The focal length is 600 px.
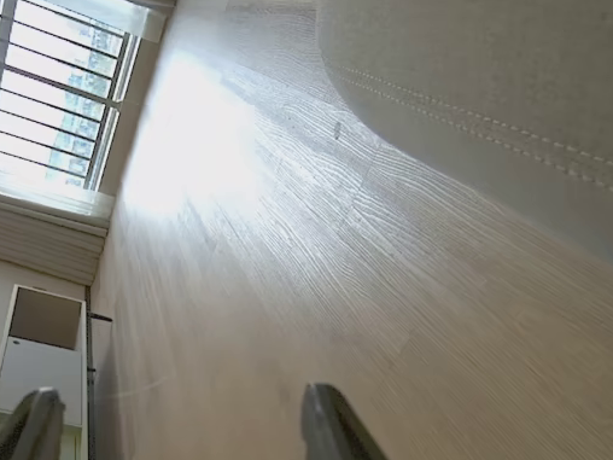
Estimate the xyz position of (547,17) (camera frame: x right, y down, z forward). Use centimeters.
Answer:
(8.1, -7.2, 23.9)

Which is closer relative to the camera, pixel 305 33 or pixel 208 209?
pixel 305 33

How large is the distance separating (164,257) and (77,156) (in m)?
1.784

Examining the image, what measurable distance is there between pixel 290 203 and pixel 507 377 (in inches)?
27.21

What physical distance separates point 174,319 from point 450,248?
118.9cm

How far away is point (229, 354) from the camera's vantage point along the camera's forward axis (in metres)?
1.353

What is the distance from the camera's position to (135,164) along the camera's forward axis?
331.4 centimetres

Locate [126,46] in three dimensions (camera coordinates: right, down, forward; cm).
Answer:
(-102.3, -105.0, 343.1)

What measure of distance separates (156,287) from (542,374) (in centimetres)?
171.1

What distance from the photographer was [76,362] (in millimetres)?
2165

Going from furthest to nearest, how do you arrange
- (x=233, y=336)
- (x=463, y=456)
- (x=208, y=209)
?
1. (x=208, y=209)
2. (x=233, y=336)
3. (x=463, y=456)

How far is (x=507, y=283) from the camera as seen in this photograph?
2.337 feet

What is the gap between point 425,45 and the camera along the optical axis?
0.315m

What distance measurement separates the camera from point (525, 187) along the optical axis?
0.259 meters

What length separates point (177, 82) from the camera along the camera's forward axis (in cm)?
270.8

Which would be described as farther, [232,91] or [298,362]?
[232,91]

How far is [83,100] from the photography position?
3.474 meters

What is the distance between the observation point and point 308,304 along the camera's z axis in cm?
108.4

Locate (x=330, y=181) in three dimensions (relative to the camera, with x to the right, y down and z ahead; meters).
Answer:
(0.040, -0.085, 1.146)

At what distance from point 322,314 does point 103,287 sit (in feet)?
8.257

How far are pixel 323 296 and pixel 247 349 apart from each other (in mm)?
307

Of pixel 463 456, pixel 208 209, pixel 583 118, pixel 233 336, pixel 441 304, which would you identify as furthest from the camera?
pixel 208 209

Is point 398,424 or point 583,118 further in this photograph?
point 398,424
